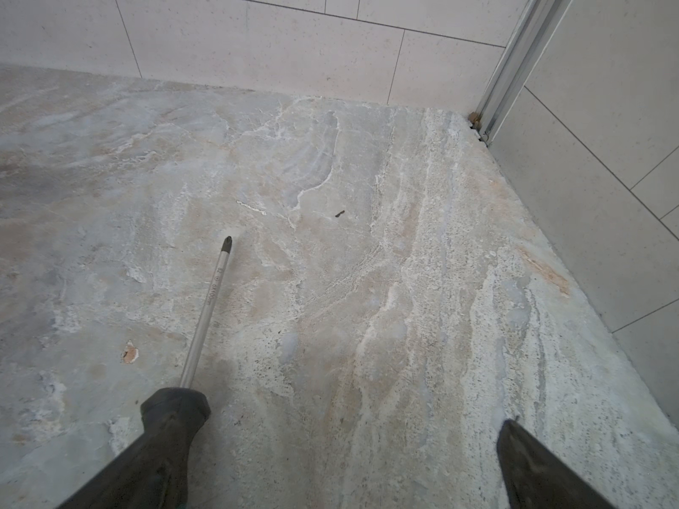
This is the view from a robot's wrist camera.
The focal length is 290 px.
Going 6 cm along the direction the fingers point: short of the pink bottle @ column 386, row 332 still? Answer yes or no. not in the image
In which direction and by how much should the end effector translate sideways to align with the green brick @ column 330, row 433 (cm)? not found
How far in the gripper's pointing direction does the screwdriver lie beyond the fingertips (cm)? 8.1 cm
